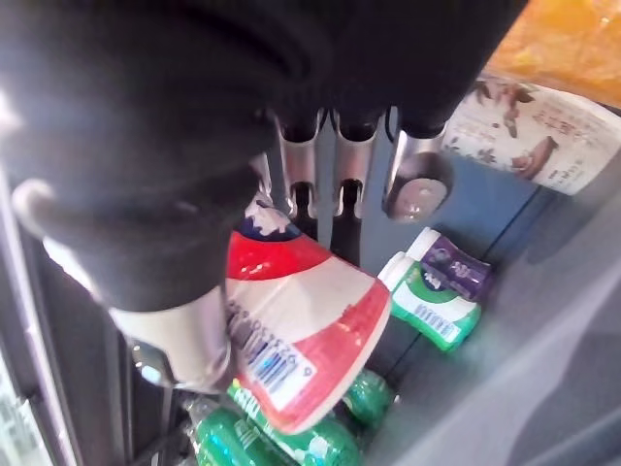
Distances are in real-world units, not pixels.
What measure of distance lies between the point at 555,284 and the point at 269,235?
0.536 feet

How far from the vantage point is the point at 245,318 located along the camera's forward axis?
3.60 inches

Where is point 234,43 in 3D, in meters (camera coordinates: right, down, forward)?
(-0.010, -0.030, 0.043)

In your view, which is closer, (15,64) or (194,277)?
(15,64)

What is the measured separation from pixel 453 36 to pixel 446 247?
0.993ft

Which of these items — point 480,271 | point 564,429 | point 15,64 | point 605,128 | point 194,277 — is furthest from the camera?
point 480,271

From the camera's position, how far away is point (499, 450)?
4.60 inches

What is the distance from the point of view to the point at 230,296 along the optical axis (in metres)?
0.10

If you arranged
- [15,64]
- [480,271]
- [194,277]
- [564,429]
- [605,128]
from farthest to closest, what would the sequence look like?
1. [480,271]
2. [605,128]
3. [564,429]
4. [194,277]
5. [15,64]

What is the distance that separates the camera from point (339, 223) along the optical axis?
0.452 ft

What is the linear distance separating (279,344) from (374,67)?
74 millimetres

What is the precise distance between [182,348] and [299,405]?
36mm

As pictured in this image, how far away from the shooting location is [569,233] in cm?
19.5

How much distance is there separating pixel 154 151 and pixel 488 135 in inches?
9.90

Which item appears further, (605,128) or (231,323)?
(605,128)

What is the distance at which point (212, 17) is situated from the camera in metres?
0.04

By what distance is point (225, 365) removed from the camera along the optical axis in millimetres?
87

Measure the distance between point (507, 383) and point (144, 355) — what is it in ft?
0.51

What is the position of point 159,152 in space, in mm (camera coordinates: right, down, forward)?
(-21, -14, 43)

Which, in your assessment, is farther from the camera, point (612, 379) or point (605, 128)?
point (605, 128)

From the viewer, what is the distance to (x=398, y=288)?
0.31 meters

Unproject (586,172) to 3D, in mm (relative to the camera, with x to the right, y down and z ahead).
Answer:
(206, -53, 211)

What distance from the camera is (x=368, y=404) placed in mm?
378
